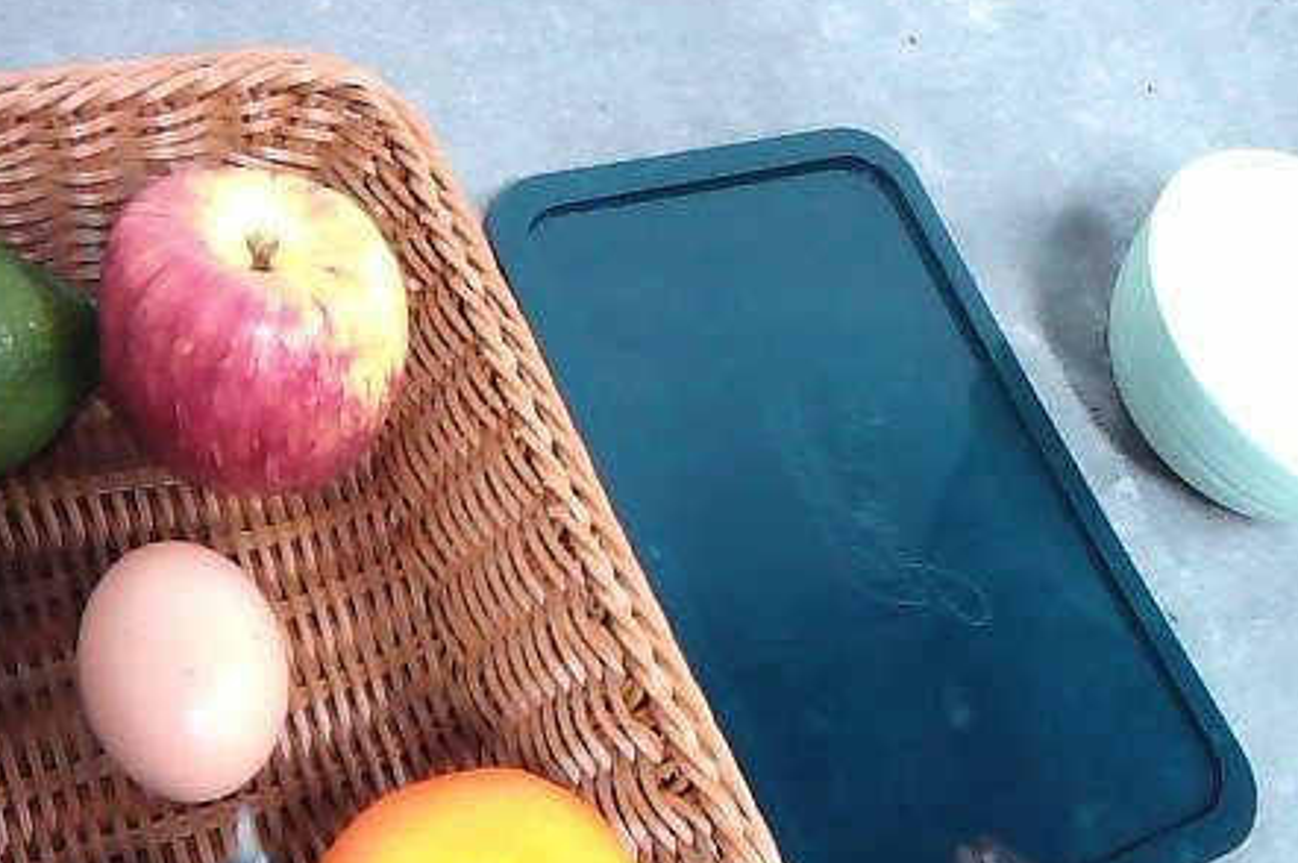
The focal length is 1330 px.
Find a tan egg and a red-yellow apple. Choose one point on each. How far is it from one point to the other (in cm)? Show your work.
Tan egg: pixel (177, 635), depth: about 28.8 cm
Red-yellow apple: pixel (251, 297), depth: about 29.1 cm
Difference in the image plane: about 7.5 cm
Depth difference = 29.1 - 28.8 = 0.3 cm
Distance = sqrt(difference in the image plane^2 + depth difference^2) = sqrt(7.5^2 + 0.3^2) = 7.5 cm
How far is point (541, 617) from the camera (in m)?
0.324
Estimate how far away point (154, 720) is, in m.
0.282
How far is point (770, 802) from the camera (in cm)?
36.8
